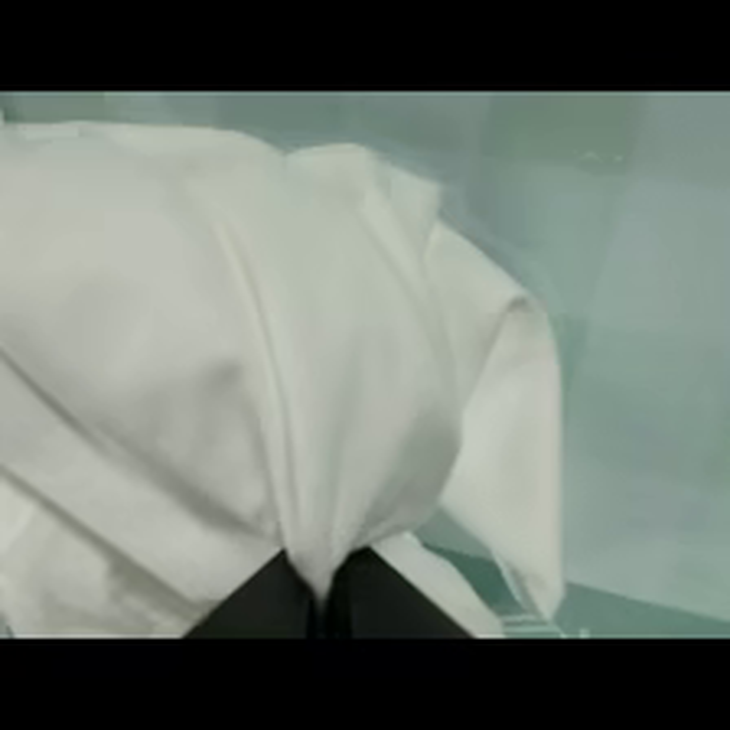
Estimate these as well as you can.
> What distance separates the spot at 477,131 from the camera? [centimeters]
From the viewpoint of this photo, the spot at 477,131 is 20.2 cm away.
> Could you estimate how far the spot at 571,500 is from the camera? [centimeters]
The camera is separated from the spot at 571,500 by 22.2 cm.
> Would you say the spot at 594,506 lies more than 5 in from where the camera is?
Yes.
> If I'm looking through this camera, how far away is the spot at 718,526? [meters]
The spot at 718,526 is at a depth of 0.212 m.
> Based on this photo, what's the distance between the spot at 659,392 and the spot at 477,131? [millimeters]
The direct distance between the spot at 659,392 and the spot at 477,131 works out to 87 mm.
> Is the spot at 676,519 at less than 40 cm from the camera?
Yes.
